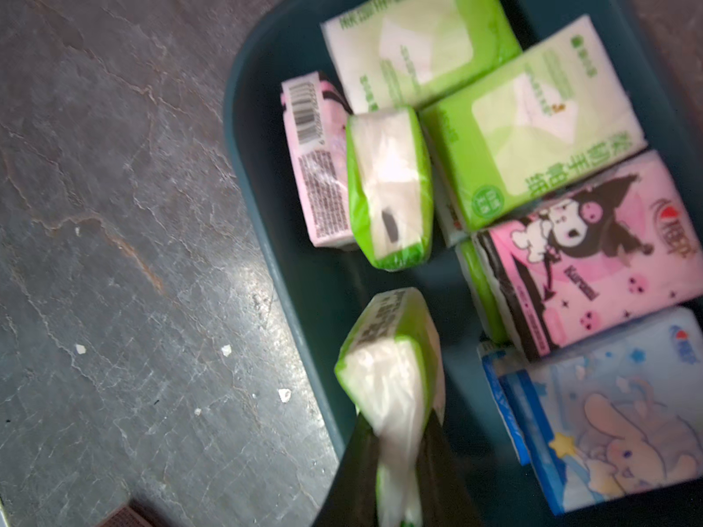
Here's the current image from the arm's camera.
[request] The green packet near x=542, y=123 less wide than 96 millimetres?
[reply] yes
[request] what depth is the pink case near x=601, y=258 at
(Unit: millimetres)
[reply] 112 millimetres
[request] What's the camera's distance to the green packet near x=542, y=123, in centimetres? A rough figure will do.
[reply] 12 centimetres
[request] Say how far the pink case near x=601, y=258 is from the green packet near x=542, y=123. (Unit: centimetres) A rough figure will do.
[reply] 5 centimetres
